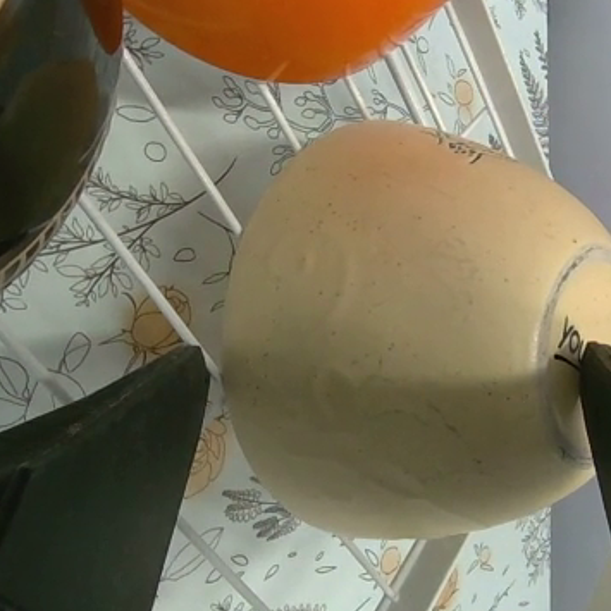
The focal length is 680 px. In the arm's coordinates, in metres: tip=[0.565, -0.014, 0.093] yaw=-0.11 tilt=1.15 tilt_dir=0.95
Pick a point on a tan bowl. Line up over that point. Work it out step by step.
Tan bowl: at (422, 286)
Going straight down, the gripper lands at: (392, 359)
Offset right in the image ≈ -0.016 m (as if seen from straight overhead; perspective puts the point's pixel right of the landing spot)
Offset up in the image ≈ 0.015 m
Image right, in the arm's axes = (cos(yaw), sin(yaw)) = (cos(-0.11), sin(-0.11)) = (0.994, -0.110)
Image up, in the arm's axes = (-sin(yaw), cos(yaw)) = (0.110, 0.994)
Move = offset right · image right + offset up · image up = -0.016 · (0.994, -0.110) + 0.015 · (0.110, 0.994) = (-0.014, 0.017) m
Goal = tip + move = (0.565, -0.014) + (-0.014, 0.017) = (0.551, 0.003) m
Distance to move = √((-0.014)² + 0.017²) = 0.022 m
Lined up before moving (within 0.02 m)? 0.022 ≥ 0.02, so no
